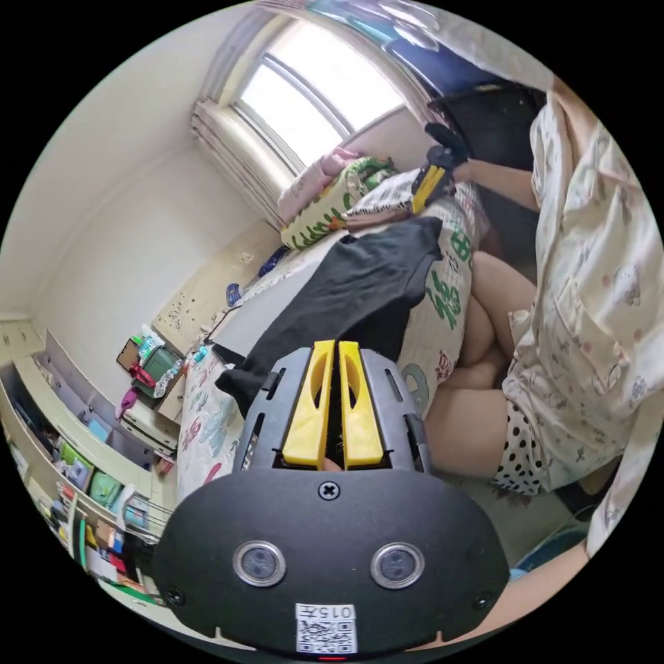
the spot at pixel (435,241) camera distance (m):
0.7
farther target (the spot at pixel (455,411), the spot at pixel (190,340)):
spot at pixel (190,340)
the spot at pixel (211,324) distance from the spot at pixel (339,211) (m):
3.1
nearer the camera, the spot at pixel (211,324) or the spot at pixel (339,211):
spot at pixel (339,211)
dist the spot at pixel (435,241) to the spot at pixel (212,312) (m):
4.2
